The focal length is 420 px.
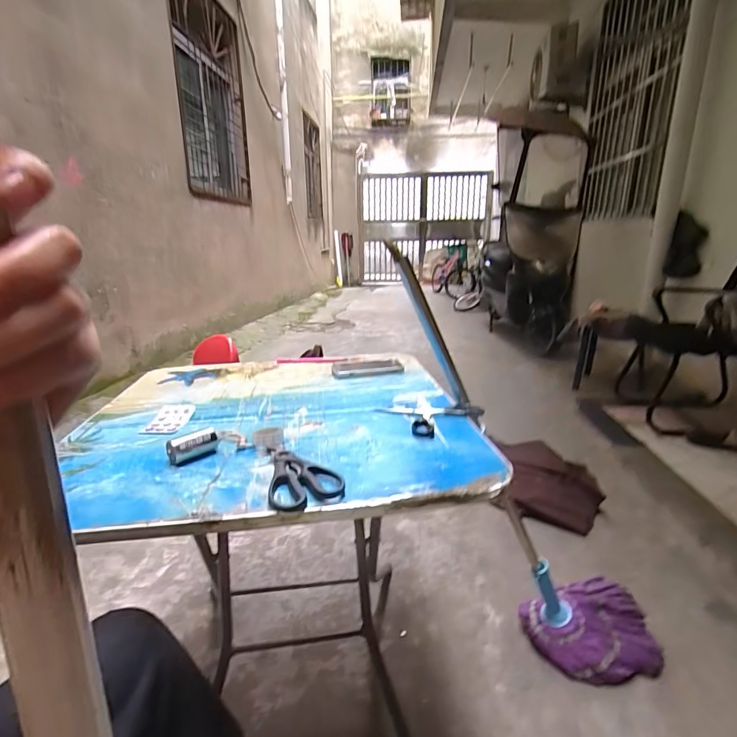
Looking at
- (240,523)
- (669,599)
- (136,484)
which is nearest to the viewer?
(240,523)

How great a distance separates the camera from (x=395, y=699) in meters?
0.801

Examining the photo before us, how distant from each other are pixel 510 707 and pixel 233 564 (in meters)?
0.748

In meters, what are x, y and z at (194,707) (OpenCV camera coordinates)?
(-0.205, 0.400, 0.500)

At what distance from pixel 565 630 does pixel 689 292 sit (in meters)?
1.871

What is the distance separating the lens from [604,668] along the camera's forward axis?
806 mm

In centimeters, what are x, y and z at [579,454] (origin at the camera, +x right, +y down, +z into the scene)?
(84.1, 34.4, 168.9)

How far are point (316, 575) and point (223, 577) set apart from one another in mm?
372

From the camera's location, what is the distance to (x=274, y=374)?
905 mm

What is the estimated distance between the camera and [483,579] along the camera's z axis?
3.539 ft

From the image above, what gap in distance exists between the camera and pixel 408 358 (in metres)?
0.955

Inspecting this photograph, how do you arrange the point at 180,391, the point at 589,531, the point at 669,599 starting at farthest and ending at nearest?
the point at 589,531
the point at 669,599
the point at 180,391

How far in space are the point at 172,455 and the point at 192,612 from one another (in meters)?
0.665

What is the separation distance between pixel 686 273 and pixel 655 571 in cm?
178.3

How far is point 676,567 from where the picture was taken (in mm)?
1092

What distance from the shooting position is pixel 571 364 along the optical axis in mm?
2646

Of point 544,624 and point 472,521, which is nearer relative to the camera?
point 544,624

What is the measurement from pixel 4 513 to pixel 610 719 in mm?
996

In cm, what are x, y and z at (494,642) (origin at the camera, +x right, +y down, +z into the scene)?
(27.0, 58.5, 90.5)

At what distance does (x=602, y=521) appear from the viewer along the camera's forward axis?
1272mm

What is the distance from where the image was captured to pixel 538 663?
852 mm

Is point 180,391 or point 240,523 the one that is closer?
point 240,523
